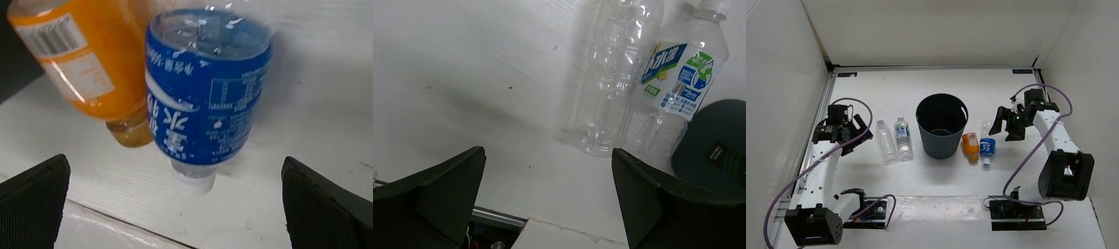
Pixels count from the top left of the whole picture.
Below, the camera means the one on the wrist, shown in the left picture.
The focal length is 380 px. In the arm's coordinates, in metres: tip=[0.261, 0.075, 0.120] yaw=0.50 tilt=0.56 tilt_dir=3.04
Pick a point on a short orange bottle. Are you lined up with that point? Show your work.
Short orange bottle: pixel (84, 52)
Spot straight below the gripper: (226, 105)
Gap right in the image ~ -0.080 m
Gap up in the image ~ 0.015 m
Image right, in the arm's axes = (cos(yaw), sin(yaw)) = (cos(0.50), sin(0.50)) = (0.878, 0.479)
Image up, in the arm's axes = (-sin(yaw), cos(yaw)) = (-0.479, 0.878)
Move = gap right * image right + gap up * image up = -0.080 * (0.878, 0.479) + 0.015 * (-0.479, 0.878) = (-0.077, -0.025) m
Goal = tip + move = (0.261, 0.075) + (-0.077, -0.025) = (0.184, 0.050) m
Length of the move = sqrt((-0.077)**2 + (-0.025)**2) = 0.081 m
Lined up (within 0.02 m)? 0.081 >= 0.02, so no
